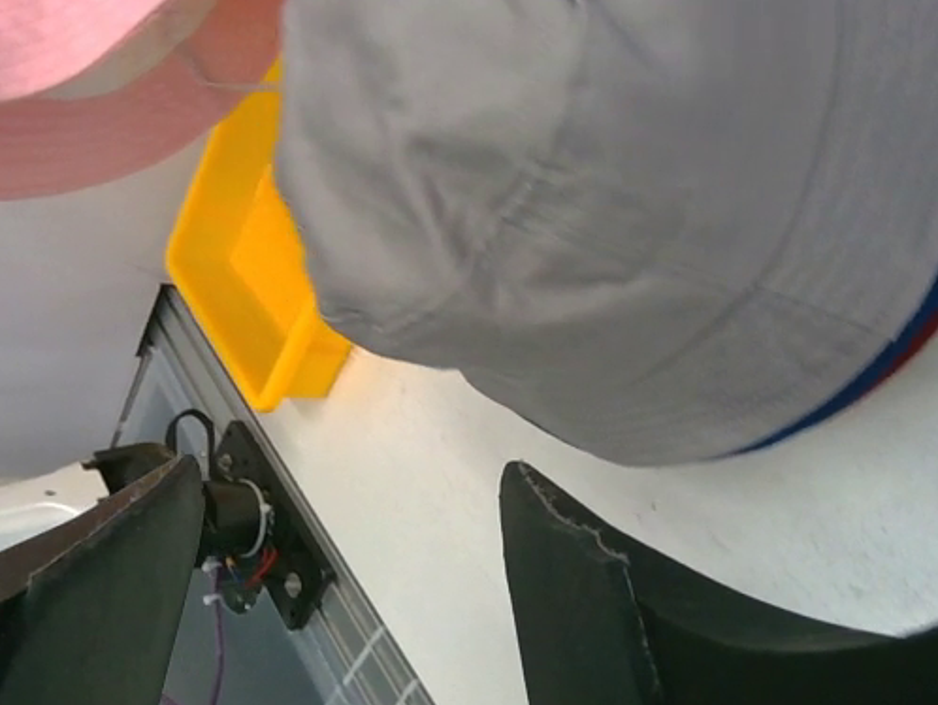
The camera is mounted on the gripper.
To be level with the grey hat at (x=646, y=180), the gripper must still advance 7 cm.
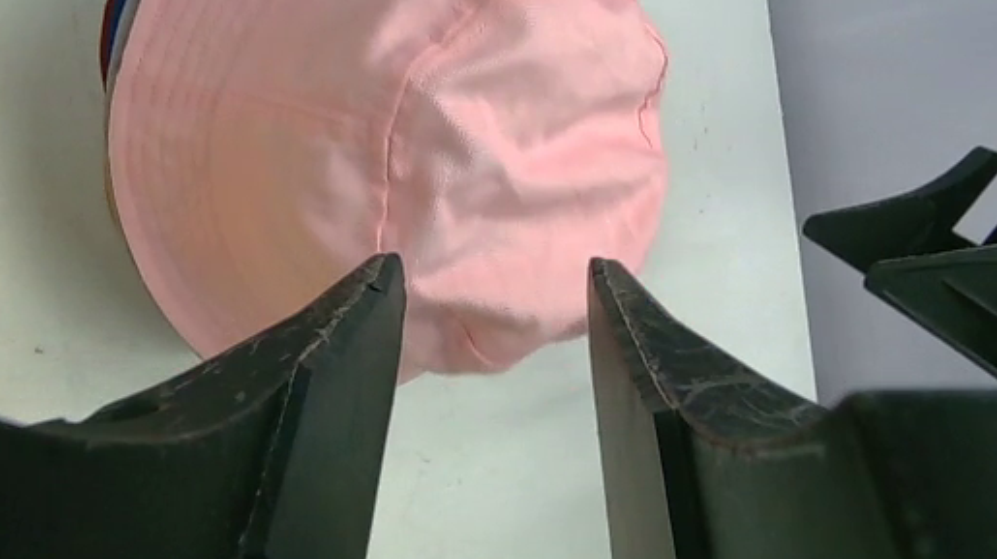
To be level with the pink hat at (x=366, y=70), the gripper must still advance 9 cm.
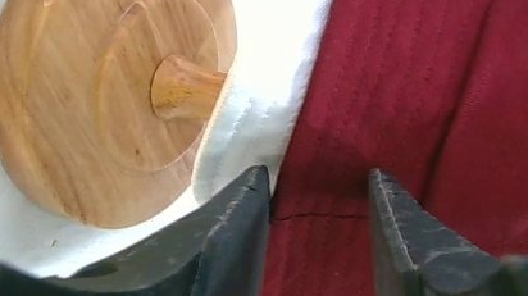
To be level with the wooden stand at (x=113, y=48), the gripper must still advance 8 cm.
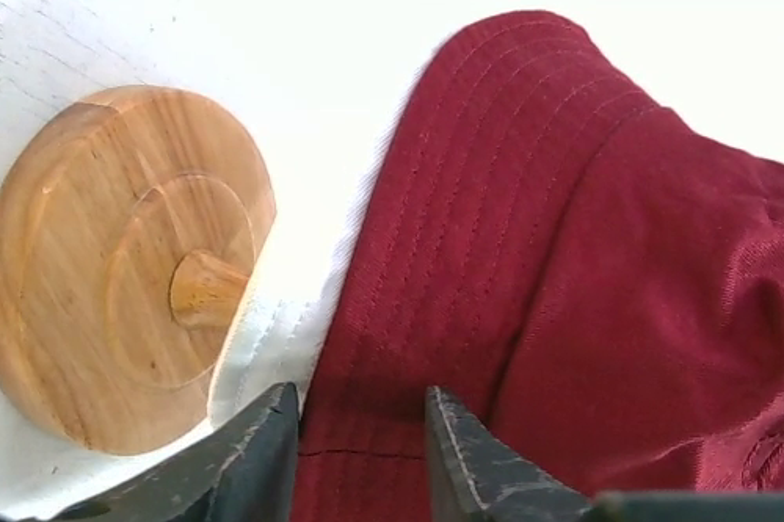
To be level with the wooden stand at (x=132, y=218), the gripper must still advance 9 cm.
